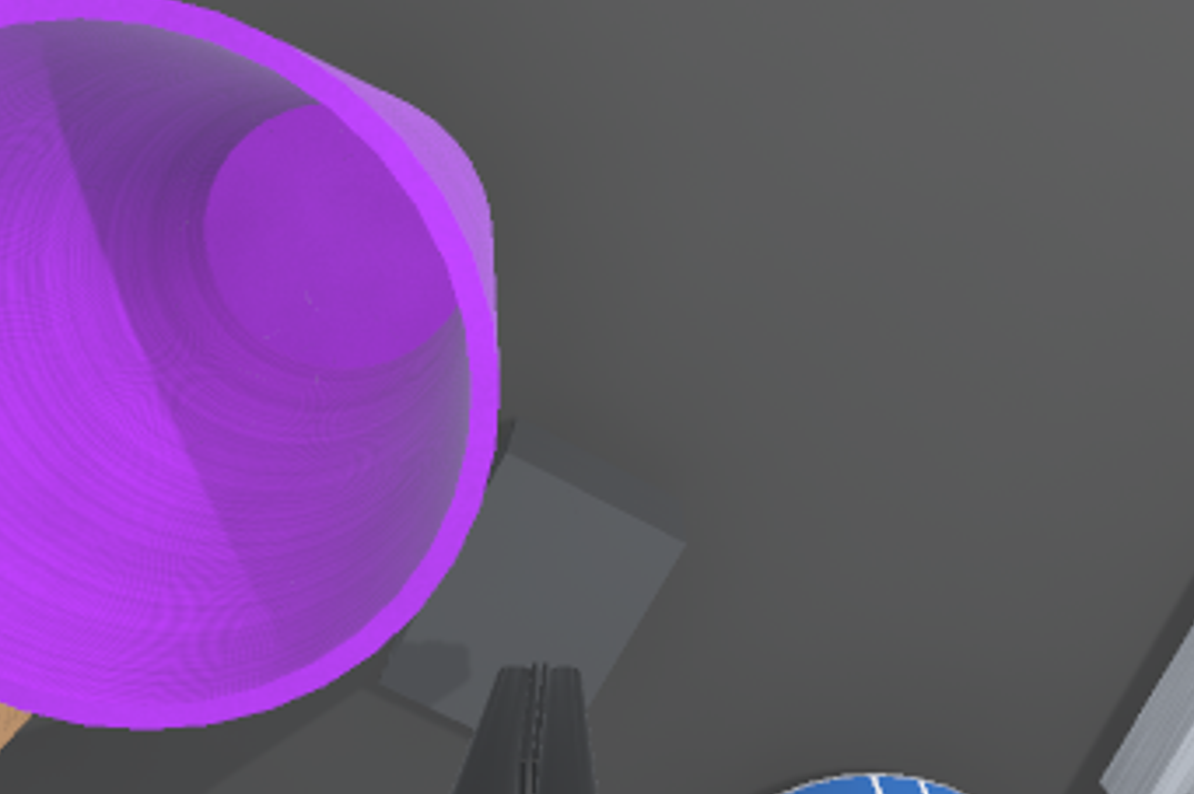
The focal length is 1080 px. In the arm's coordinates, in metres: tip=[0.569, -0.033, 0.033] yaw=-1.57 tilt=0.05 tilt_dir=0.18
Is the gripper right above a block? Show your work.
Block: at (540, 575)
Spot straight below the gripper: (549, 611)
Gap right in the image ~ -0.001 m
Gap up in the image ~ 0.007 m
Image right, in the arm's axes = (cos(yaw), sin(yaw)) = (cos(-1.57), sin(-1.57)) = (0.001, -1.000)
Image up, in the arm's axes = (-sin(yaw), cos(yaw)) = (1.000, 0.001)
Move = gap right * image right + gap up * image up = -0.001 * (0.001, -1.000) + 0.007 * (1.000, 0.001) = (0.007, 0.001) m
Target = tip + move = (0.569, -0.033) + (0.007, 0.001) = (0.576, -0.032) m
Length of the move = sqrt(0.007**2 + 0.001**2) = 0.007 m
Lined up (within 0.02 m)? 0.007 < 0.02, so yes
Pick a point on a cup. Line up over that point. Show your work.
Cup: at (117, 355)
Spot straight below the gripper: (549, 611)
Gap right in the image ~ -0.069 m
Gap up in the image ~ 0.053 m
Image right, in the arm's axes = (cos(yaw), sin(yaw)) = (cos(-1.57), sin(-1.57)) = (0.001, -1.000)
Image up, in the arm's axes = (-sin(yaw), cos(yaw)) = (1.000, 0.001)
Move = gap right * image right + gap up * image up = -0.069 * (0.001, -1.000) + 0.053 * (1.000, 0.001) = (0.053, 0.069) m
Target = tip + move = (0.569, -0.033) + (0.053, 0.069) = (0.622, 0.036) m
Length of the move = sqrt(0.053**2 + 0.069**2) = 0.087 m
Lined up to begin with (within 0.02 m)? 0.087 >= 0.02, so no
